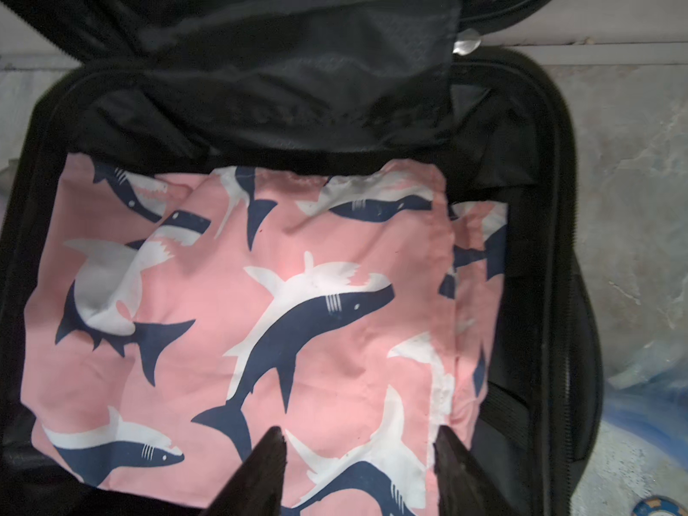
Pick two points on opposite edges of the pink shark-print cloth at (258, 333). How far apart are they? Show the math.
Real span ≈ 32.3 cm
Endpoints: (25, 324), (492, 343)
Span in pixels = √((492 − 25)² + (343 − 324)²) = 467 px
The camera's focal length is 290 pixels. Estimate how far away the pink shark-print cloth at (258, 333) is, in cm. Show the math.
Depth = focal length × real span / span in pixels = 290 × 32.3 / 467 = 20.1 cm
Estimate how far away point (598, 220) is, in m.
0.25
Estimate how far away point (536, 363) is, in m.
0.16
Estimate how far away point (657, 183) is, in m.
0.24
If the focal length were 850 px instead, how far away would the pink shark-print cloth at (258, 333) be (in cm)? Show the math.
Depth = focal length × real span / span in pixels = 850 × 32.3 / 467 = 58.8 cm
